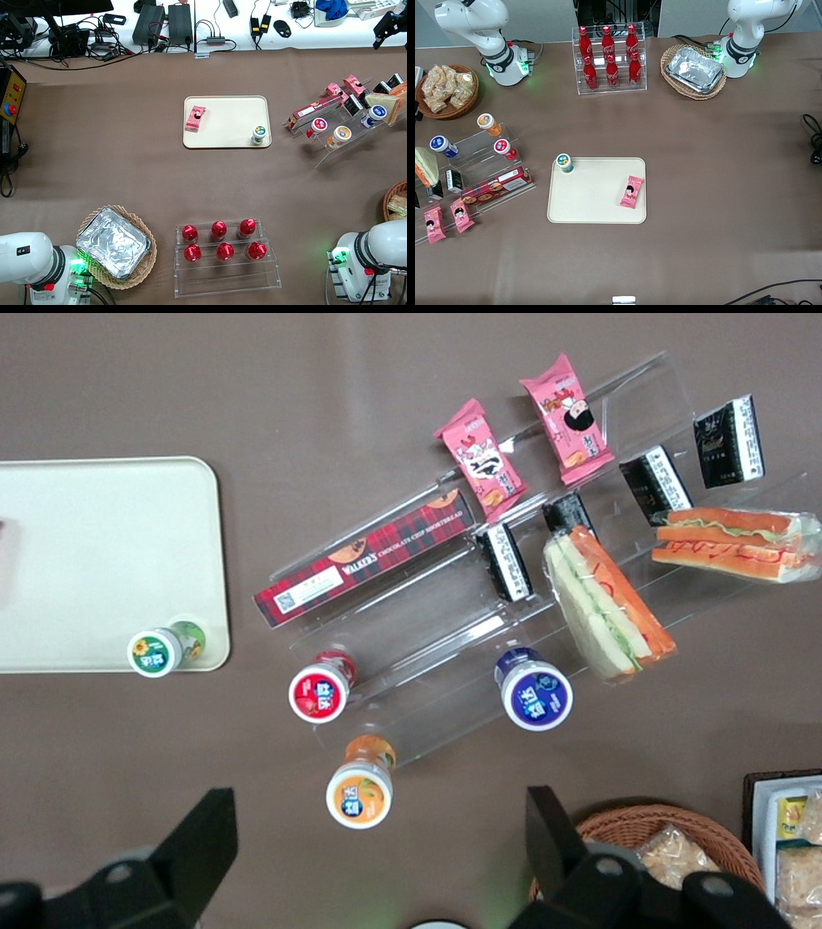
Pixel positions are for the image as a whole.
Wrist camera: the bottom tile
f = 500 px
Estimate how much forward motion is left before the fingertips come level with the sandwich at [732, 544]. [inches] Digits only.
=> 10
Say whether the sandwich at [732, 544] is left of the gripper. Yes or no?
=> no
